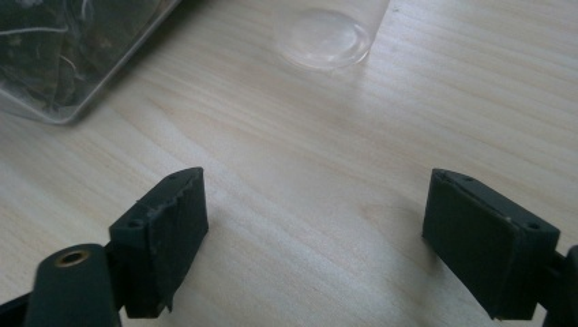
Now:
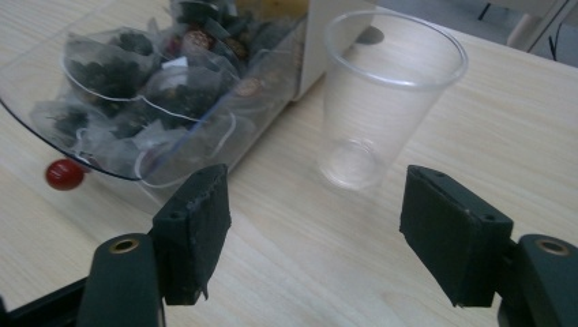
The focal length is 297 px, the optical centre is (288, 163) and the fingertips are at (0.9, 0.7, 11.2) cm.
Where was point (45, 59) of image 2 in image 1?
out of view
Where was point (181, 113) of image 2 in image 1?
out of view
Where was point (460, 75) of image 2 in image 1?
out of view
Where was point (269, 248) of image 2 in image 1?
[193, 153]
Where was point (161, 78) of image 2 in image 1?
out of view
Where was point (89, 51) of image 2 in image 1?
out of view
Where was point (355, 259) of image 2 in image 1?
[322, 161]
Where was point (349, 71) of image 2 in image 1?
out of view
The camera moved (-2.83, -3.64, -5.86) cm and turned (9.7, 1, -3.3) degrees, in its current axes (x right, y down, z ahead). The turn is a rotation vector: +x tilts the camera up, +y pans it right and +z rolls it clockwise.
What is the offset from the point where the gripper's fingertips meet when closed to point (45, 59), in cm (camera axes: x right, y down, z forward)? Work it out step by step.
In image 1: out of view, so can't triangulate
Depth by eye ≈ 17.4 cm
Right of the camera ≈ -14.4 cm
Down from the camera ≈ -6.2 cm
From the fingertips = (right, down, depth) − fingertips = (-14.4, -6.2, 17.4) − (0.9, 0.7, 11.2) = (-15.3, -6.9, 6.2) cm
Between the fingers? no
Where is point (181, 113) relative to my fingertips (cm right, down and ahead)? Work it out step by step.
In image 1: out of view, so can't triangulate
Depth by eye ≈ 16.5 cm
Right of the camera = (x − centre x) × depth ÷ focal length = (181 − 288) × 16.5 ÷ 297 = -5.9 cm
Down from the camera = (y − centre y) × depth ÷ focal length = (113 − 163) × 16.5 ÷ 297 = -2.8 cm
From the fingertips = (right, down, depth) − fingertips = (-5.9, -2.8, 16.5) − (0.9, 0.7, 11.2) = (-6.8, -3.5, 5.3) cm
Between the fingers? no
